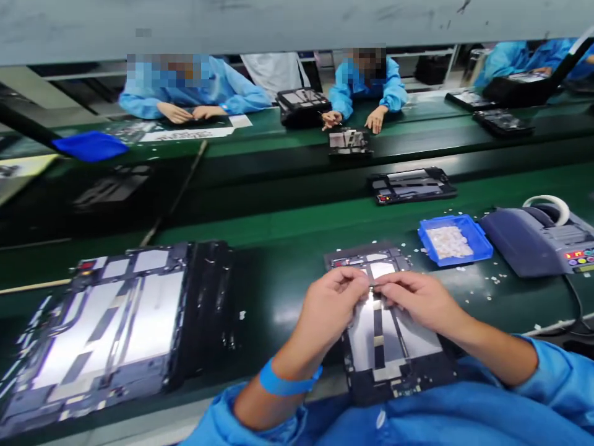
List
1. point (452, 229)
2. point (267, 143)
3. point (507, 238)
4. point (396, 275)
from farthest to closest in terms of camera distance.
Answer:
point (267, 143) > point (452, 229) > point (507, 238) > point (396, 275)

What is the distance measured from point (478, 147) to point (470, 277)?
0.64 meters

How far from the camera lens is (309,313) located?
0.25 m

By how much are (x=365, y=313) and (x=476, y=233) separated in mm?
330

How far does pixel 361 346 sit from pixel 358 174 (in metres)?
0.71

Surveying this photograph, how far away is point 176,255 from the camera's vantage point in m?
0.41

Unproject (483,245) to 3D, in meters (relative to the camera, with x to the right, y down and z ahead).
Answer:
(0.390, 0.066, 0.318)

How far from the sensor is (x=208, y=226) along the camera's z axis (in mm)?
656

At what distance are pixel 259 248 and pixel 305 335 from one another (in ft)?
1.09

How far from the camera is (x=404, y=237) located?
0.43 metres

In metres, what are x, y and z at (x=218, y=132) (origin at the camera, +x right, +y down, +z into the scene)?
(-0.307, -0.506, 1.021)

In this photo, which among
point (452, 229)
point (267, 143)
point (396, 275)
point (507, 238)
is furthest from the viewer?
point (267, 143)

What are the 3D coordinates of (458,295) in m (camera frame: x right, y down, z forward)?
(0.316, 0.200, 0.316)

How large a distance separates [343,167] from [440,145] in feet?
1.29

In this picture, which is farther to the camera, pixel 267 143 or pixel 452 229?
pixel 267 143

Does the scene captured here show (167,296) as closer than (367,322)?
No

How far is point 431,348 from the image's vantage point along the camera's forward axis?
0.24 metres

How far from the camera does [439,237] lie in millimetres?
391

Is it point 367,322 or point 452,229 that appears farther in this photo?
point 452,229

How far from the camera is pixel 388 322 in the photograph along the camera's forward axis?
287mm

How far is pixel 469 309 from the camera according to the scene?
29.4cm

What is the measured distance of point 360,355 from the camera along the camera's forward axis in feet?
0.92

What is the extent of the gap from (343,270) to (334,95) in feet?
3.29
